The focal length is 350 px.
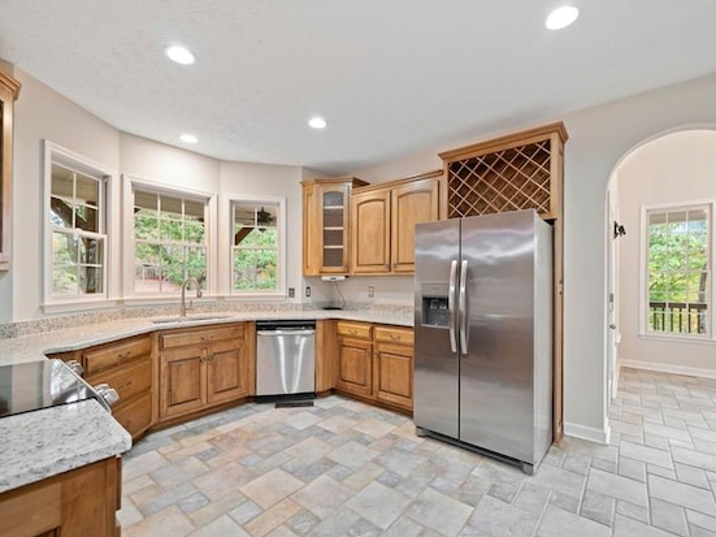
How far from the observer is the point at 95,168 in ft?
10.1

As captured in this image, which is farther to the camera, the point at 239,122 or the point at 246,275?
the point at 246,275

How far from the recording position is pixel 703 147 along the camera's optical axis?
4572 millimetres

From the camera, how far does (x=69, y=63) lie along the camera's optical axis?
230 centimetres

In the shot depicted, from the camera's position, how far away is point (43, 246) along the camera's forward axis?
259cm

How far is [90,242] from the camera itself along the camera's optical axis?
317cm

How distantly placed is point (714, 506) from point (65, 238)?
4.75 metres

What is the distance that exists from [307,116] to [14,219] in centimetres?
217

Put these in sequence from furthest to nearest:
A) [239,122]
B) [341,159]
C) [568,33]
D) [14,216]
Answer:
[341,159] → [239,122] → [14,216] → [568,33]

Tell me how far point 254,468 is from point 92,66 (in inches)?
111

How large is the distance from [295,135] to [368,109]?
0.85m

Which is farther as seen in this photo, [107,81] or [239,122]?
[239,122]

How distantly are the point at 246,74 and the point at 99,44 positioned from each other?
0.82 meters

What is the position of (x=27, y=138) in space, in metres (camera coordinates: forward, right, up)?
(2.49, -2.26, 0.89)

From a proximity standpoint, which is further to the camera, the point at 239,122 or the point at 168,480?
the point at 239,122

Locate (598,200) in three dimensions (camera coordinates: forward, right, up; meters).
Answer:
(2.72, 1.88, 0.53)

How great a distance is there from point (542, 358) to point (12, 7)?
3705 millimetres

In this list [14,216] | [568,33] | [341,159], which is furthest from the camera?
[341,159]

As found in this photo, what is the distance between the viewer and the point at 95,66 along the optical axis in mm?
2332

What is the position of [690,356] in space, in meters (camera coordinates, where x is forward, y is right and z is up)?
(4.62, 4.45, -1.18)

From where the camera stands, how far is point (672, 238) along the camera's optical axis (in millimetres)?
4885

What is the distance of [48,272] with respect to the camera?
262 centimetres

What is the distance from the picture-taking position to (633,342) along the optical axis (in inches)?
198
